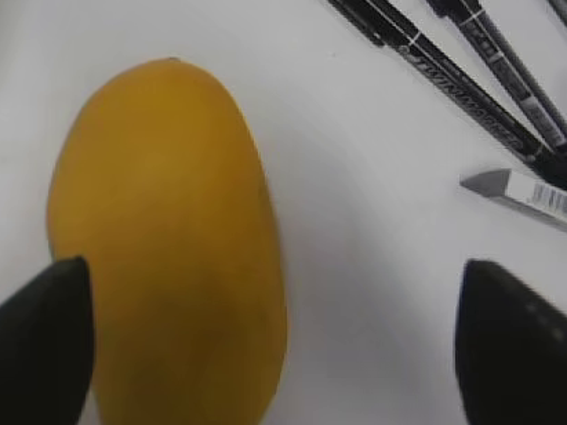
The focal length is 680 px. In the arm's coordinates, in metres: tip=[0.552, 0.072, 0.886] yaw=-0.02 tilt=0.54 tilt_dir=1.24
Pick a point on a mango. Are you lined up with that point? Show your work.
Mango: at (168, 262)
Where the gripper would land: (225, 290)
Error right in the picture ≈ -0.016 m
Error up in the picture ≈ 0.008 m
Picture right, in the arm's axes = (cos(yaw), sin(yaw)) = (cos(-0.02), sin(-0.02)) = (1.000, -0.020)
Picture up, in the arm's axes = (-sin(yaw), cos(yaw)) = (0.020, 1.000)
Move = error right * picture right + error up * picture up = -0.016 * (1.000, -0.020) + 0.008 * (0.020, 1.000) = (-0.016, 0.008) m
Target = tip + move = (0.552, 0.072) + (-0.016, 0.008) = (0.536, 0.080) m
Length of the move = sqrt((-0.016)^2 + 0.008^2) = 0.018 m
Lined up (within 0.02 m)? 0.018 < 0.02, so yes
